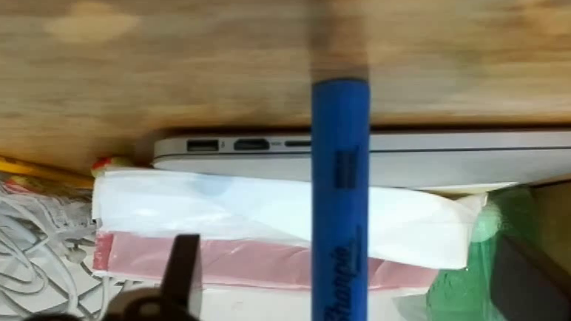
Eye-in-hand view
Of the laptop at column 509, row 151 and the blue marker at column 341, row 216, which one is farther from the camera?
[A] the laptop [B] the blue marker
[A]
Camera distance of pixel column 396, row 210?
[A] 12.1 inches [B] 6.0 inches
[A]
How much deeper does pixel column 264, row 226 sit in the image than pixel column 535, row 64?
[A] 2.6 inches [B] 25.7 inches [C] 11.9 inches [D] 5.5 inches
[D]
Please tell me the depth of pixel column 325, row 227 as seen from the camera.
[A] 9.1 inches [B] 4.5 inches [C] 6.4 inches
[C]
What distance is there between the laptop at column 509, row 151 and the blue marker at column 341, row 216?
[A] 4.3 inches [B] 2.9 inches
[A]
